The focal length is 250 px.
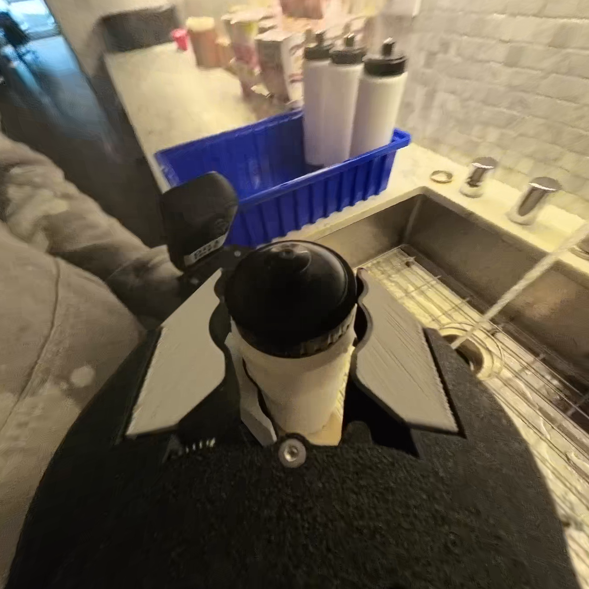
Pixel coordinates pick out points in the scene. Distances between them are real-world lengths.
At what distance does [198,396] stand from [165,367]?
0.054 ft

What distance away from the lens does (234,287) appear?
0.118 m

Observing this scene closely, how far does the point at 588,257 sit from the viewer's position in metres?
0.370

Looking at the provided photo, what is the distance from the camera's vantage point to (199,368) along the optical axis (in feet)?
0.246

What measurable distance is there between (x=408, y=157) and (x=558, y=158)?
26.9cm

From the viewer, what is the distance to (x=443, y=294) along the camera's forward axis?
557mm

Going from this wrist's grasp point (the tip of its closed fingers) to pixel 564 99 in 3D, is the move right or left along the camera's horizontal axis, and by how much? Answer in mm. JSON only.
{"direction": "right", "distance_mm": 423}

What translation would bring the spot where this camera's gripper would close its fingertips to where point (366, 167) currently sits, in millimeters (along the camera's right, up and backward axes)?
(130, 215, -296)

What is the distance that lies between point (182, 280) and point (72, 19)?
3.064 metres

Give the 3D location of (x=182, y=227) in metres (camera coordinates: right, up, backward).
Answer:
(-0.063, 0.038, -0.138)

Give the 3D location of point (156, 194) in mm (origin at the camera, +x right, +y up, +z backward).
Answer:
(-1214, 877, -2170)

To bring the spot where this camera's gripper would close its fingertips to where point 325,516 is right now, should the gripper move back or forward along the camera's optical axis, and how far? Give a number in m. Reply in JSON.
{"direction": "back", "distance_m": 0.109}

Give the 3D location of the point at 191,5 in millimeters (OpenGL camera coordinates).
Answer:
(-647, 1819, -1553)

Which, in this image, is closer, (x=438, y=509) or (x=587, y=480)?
(x=438, y=509)

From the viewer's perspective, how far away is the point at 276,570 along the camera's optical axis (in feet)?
0.124

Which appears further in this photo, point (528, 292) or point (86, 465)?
point (528, 292)

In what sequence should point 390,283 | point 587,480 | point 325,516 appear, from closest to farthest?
point 325,516, point 587,480, point 390,283

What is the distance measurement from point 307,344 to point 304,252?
0.042 m

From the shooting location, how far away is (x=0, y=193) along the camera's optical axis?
7.73 inches

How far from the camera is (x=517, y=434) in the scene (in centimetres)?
5.9

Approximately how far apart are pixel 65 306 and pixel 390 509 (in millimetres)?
187

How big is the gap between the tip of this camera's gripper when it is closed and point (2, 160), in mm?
256

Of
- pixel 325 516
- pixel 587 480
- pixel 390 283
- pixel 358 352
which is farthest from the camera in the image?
pixel 390 283

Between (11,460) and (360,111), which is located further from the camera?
(360,111)

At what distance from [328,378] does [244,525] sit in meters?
0.105

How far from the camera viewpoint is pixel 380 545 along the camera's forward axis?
0.132 ft

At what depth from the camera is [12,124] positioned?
355.8cm
